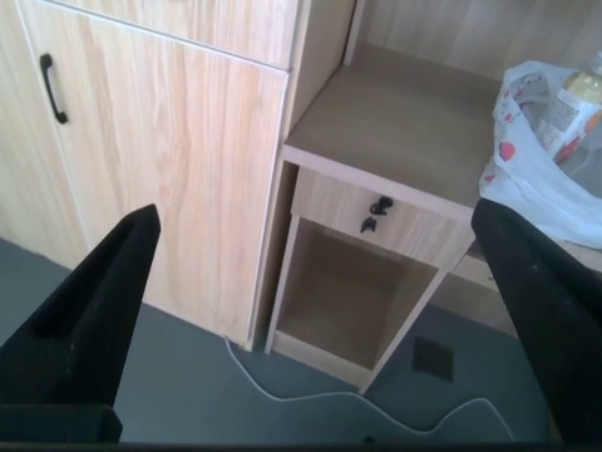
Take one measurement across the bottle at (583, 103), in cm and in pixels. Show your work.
Actual size ≈ 6.5 cm
Endpoints: (561, 88), (601, 116)
Size in pixels = √((601 − 561)² + (116 − 88)²) = 49 px
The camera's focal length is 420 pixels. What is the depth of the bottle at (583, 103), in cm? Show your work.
Depth = focal length × actual size / size in pixels = 420 × 6.5 / 49 = 55.7 cm
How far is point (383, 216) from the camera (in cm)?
62.2
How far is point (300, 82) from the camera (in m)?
0.56
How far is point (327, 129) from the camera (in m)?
0.63
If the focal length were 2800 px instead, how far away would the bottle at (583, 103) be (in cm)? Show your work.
Depth = focal length × actual size / size in pixels = 2800 × 6.5 / 49 = 371.4 cm
